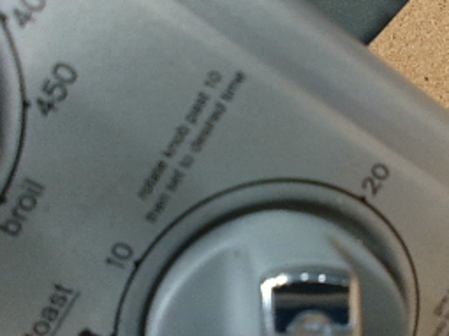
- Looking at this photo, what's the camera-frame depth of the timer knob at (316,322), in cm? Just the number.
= 5.9
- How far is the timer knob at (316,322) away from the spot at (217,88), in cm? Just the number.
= 2.9
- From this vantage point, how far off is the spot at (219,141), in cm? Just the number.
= 6.6
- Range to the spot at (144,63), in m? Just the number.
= 0.063
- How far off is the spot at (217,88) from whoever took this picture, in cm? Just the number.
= 6.5
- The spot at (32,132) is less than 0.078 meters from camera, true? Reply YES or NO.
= YES.
